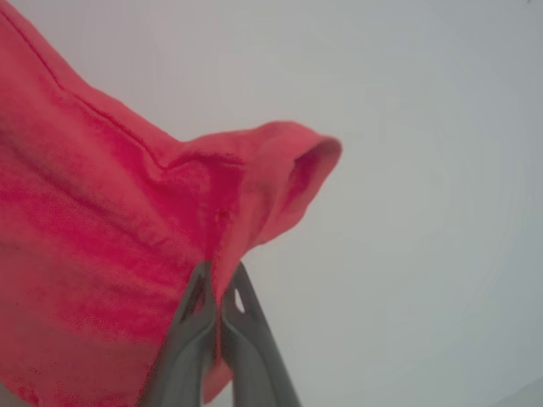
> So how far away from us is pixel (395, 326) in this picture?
316 mm.
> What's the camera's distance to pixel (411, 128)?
238 mm.
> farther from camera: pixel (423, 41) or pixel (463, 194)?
Pixel (463, 194).
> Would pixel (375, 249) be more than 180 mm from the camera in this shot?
Yes.
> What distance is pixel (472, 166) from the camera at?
251 mm.
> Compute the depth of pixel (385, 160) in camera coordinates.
248 mm.
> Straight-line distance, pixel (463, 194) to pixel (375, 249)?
70 mm.
